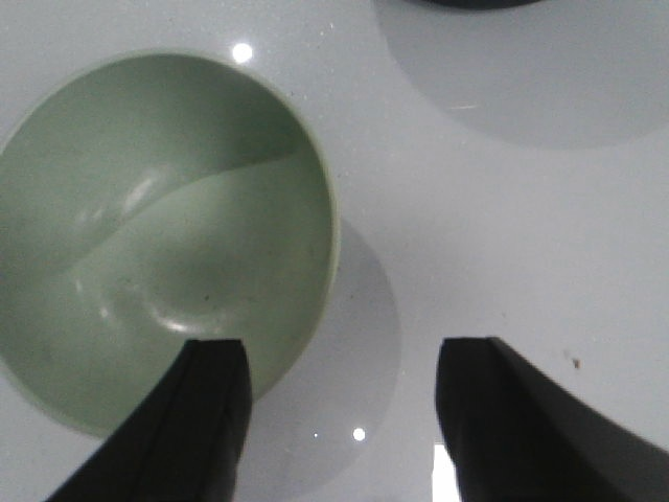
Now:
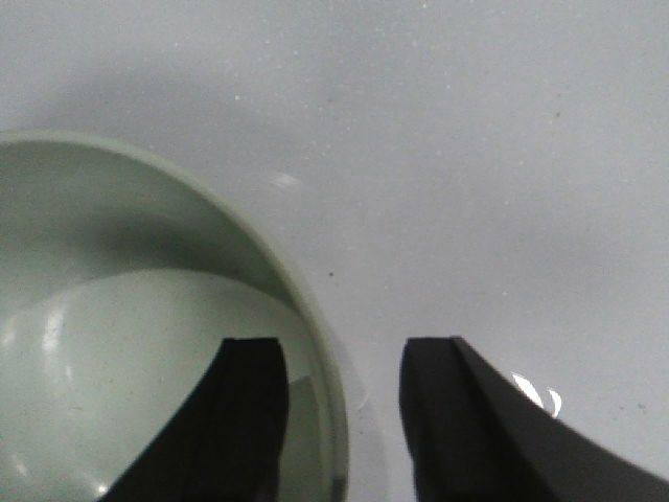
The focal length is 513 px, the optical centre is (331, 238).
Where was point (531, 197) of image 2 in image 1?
[116, 258]
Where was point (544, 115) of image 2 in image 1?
[110, 209]
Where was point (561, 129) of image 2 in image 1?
[122, 214]
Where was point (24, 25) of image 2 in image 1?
out of view
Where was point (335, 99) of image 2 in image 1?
out of view
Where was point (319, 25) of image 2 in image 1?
out of view
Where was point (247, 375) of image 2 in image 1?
on the gripper
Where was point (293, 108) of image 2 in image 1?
out of view
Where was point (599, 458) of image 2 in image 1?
on the gripper
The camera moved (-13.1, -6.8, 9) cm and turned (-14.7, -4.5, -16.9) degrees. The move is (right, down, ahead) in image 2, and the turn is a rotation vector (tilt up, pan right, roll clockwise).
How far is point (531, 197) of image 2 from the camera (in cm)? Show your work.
Match in image 1: (116, 258)
Lens distortion: small
Without the rotation = (116, 258) rotated by (14.7, 4.5, 16.9) degrees = (177, 69)
Shift in x = 177 − 531 = -354 px
Pixels from centre = 177 − 331 = -154 px
Depth = (focal length × move right − pixels from centre × move ahead) ÷ shift = (513 × (-13.1) − (-154) × 9) ÷ (-354) = (-6720.3 − (-1386)) ÷ (-354) = -5334.3 ÷ (-354) = 15.1 cm
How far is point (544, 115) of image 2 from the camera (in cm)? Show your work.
Match in image 1: (110, 209)
Lens distortion: small
Without the rotation = (110, 209) rotated by (14.7, 4.5, 16.9) degrees = (182, 16)
Shift in x = 182 − 544 = -362 px
Pixels from centre = 182 − 331 = -149 px
Depth = (focal length × move right − pixels from centre × move ahead) ÷ shift = (513 × (-13.1) − (-149) × 9) ÷ (-362) = (-6720.3 − (-1341)) ÷ (-362) = -5379.3 ÷ (-362) = 14.9 cm
